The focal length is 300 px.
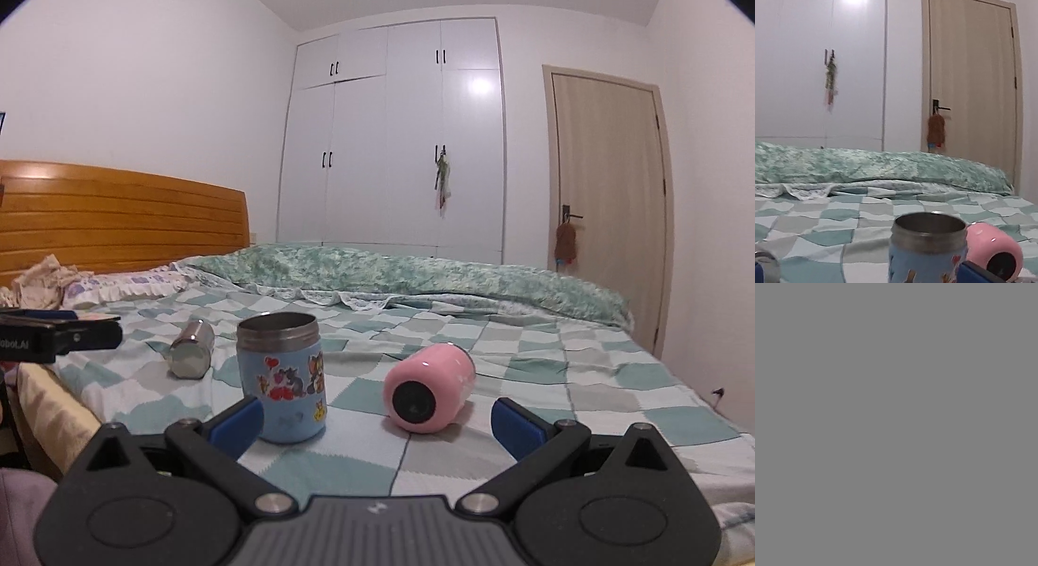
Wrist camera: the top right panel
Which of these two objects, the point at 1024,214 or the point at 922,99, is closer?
the point at 1024,214

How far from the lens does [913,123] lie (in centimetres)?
243.4

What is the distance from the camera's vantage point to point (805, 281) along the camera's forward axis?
375 mm

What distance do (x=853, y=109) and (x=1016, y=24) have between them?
1.768m

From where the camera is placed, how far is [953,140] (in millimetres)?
2482

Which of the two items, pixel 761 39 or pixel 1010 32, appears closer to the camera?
pixel 761 39

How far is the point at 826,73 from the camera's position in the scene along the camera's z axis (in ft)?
7.675

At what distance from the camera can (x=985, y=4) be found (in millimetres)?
2583

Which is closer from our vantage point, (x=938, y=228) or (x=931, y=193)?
(x=938, y=228)

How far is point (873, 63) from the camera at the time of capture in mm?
2402

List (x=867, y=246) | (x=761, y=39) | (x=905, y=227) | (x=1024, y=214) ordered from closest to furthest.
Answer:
(x=905, y=227)
(x=867, y=246)
(x=1024, y=214)
(x=761, y=39)

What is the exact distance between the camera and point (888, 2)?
2.441 m

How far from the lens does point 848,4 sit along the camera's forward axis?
238.7cm

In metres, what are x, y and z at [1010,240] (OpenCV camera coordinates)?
(0.164, 0.132, 0.392)

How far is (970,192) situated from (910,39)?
5.401 feet

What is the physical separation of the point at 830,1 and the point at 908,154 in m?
1.738

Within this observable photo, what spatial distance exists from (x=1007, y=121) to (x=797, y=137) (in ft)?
5.848

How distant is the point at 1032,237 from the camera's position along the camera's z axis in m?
0.627

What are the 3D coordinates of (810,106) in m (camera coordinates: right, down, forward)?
(-0.666, -0.288, 2.313)

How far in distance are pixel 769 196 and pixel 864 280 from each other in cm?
68.9

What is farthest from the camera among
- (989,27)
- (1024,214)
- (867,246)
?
(989,27)

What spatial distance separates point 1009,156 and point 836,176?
1878 millimetres

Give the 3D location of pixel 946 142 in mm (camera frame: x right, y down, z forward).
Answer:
(405, 1, 2472)
